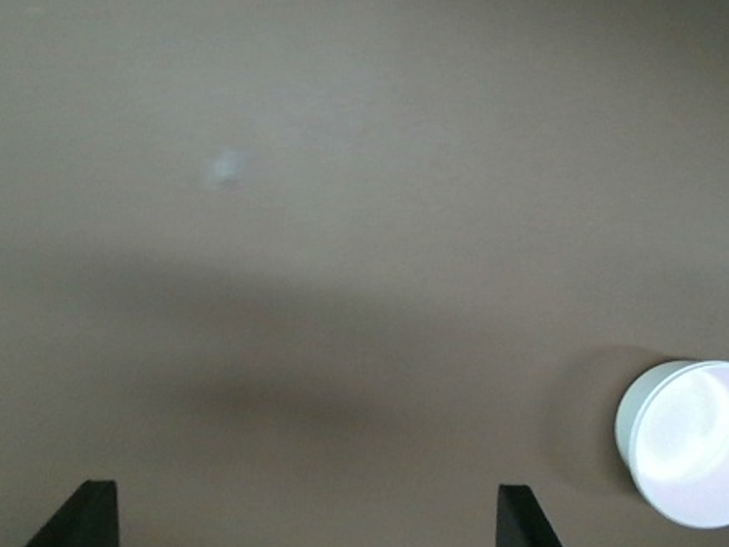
The distance from the white bowl seen at (630, 421) to pixel (505, 401) is 3.6 inches.
The range from the camera to pixel (505, 401) is 19.5 inches.
The range from the camera to the white bowl seen at (630, 421) is 18.9 inches.
The camera sees pixel (273, 65) at a depth of 17.4 inches.
The segment joining pixel (273, 65) and pixel (582, 218) has a length of 9.9 inches.
The depth at pixel (673, 221) is 19.3 inches.
Pixel (621, 374) sits 19.8 inches from the camera.
